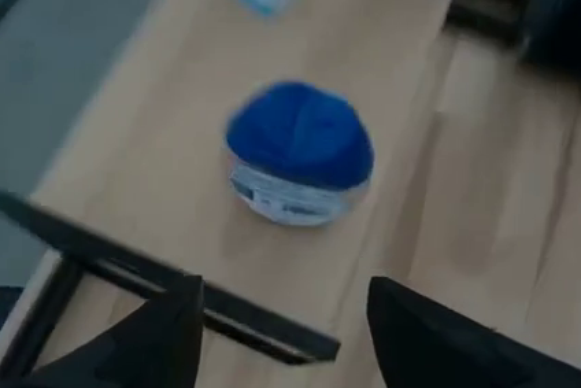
Jaw opening for the blue cap located at <296, 136> in mm? Number only.
42
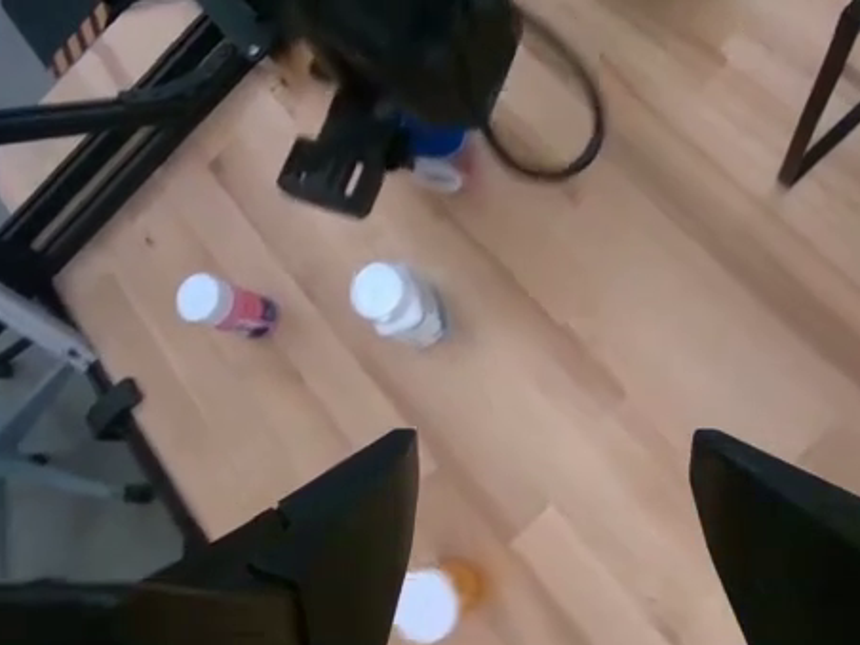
Jaw opening for the white bottle cap located at <206, 295> in mm? Number only.
41
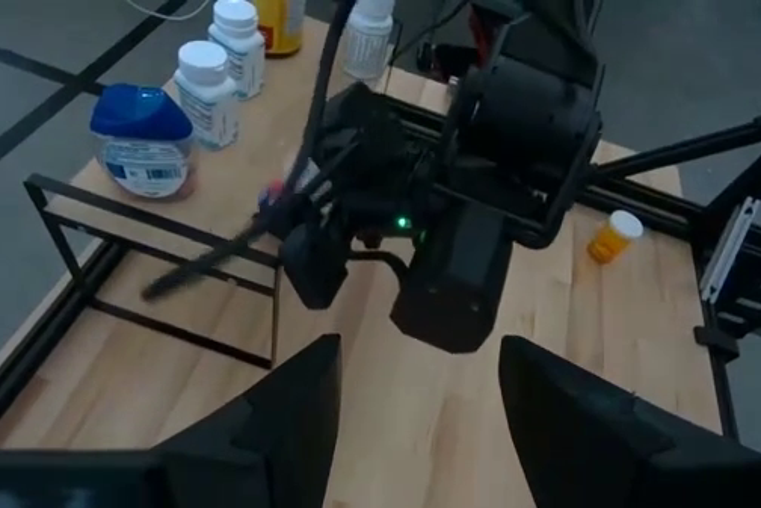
Jaw opening for the round cap located at <201, 53> in mm? Number only.
37
